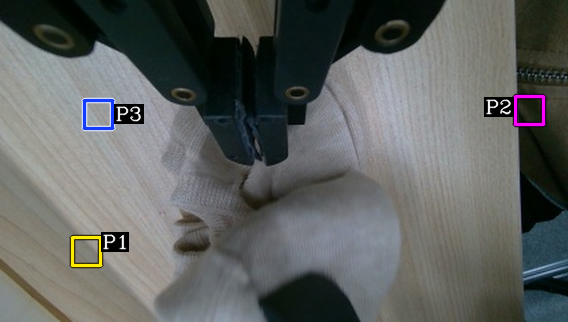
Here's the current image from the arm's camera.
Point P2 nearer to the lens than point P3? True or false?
False.
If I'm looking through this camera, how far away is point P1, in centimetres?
14.0 centimeters.
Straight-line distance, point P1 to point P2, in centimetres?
24.2 centimeters.
